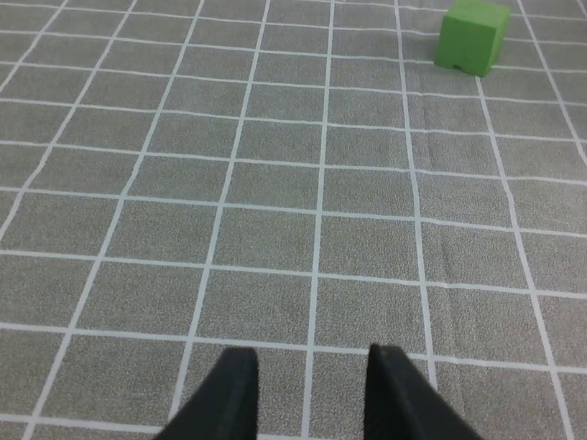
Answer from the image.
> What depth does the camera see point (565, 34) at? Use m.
0.453
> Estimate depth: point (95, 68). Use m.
0.392
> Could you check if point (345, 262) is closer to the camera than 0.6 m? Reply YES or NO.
YES
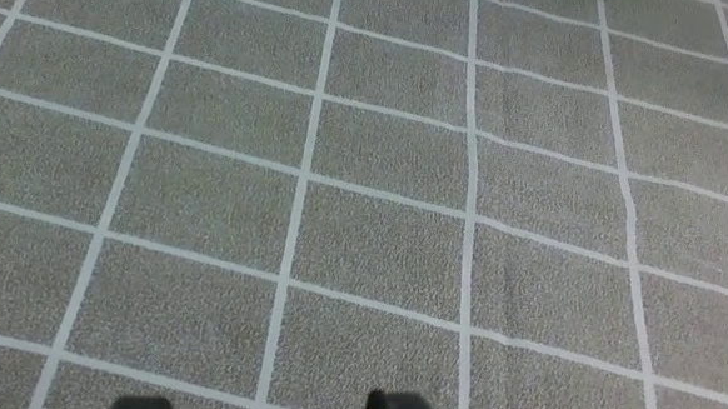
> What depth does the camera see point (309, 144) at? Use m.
0.313
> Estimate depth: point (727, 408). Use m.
0.287
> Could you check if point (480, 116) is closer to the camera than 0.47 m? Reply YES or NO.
YES
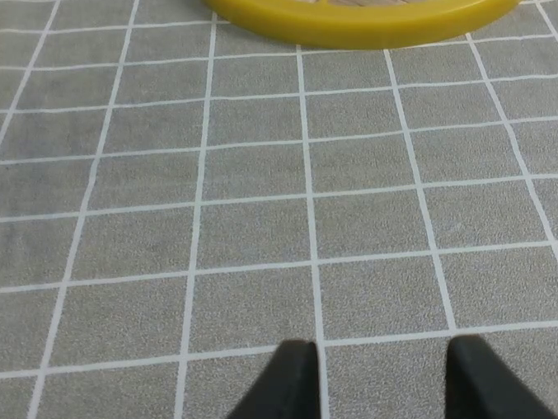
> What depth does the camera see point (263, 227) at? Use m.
0.311
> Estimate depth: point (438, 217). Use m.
0.306
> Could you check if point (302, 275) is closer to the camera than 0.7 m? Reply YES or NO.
YES
